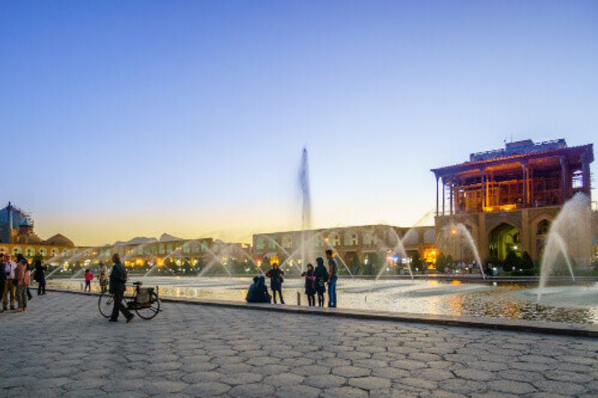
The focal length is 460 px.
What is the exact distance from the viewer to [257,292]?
13.1m

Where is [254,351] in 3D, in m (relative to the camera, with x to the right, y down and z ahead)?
(-0.64, 2.20, 6.64)

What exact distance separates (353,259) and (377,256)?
2.92m

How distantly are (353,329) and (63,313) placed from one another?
830 cm

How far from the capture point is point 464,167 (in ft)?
157

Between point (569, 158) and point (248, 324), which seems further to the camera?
point (569, 158)

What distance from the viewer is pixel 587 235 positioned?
3962 centimetres

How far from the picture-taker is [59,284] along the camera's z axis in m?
34.4

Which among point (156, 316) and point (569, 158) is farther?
point (569, 158)

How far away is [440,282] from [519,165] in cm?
2405

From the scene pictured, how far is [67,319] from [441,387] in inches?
370

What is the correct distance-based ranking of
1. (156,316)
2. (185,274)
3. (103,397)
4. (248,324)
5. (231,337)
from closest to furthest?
(103,397) < (231,337) < (248,324) < (156,316) < (185,274)

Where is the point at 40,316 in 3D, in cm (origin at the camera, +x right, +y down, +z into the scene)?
(-666, 303, 1185)

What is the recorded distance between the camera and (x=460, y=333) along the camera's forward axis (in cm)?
777

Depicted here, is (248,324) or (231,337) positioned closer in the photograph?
(231,337)

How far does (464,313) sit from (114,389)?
979 centimetres

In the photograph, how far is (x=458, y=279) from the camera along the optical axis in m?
31.3

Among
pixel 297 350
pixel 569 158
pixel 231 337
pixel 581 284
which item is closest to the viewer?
pixel 297 350

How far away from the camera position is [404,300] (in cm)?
1648

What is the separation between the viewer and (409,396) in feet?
14.5

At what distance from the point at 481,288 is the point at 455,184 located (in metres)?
31.7

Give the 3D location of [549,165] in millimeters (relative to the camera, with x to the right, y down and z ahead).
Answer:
(25547, -3427, 46812)

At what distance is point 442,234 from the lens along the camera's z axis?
46.8 meters
